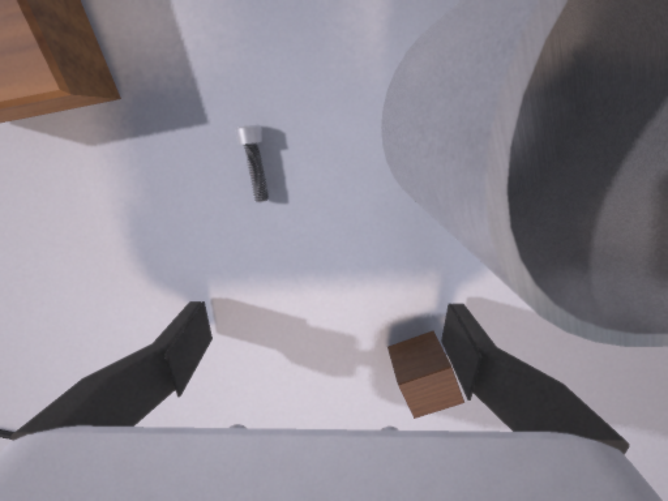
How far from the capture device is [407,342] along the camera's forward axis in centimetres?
15.3

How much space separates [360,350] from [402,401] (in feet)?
0.151

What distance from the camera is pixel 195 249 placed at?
0.132 m

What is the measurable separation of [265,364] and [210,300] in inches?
1.81

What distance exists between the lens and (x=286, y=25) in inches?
3.94

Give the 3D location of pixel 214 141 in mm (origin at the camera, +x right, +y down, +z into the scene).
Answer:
(-45, -41, 114)

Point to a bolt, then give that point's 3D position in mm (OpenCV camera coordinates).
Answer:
(253, 159), at (-30, -33, 111)

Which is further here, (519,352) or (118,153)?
(519,352)

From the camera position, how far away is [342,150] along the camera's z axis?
0.117 metres

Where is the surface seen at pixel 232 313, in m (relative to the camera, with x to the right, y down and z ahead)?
(-0.049, 0.031, 0.146)

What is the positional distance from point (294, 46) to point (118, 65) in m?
0.061

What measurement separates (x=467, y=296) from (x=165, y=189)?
0.469 ft

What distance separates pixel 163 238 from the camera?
129 mm

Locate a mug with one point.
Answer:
(559, 153)

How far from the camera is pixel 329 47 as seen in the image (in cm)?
10.3

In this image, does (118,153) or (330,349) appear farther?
(330,349)

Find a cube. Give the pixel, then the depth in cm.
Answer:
(424,375), 13.2 cm

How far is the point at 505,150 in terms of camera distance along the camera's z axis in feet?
0.131

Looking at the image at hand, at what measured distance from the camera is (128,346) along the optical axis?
15.2cm

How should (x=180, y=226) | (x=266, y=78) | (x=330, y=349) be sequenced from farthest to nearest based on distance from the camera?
(x=330, y=349), (x=180, y=226), (x=266, y=78)
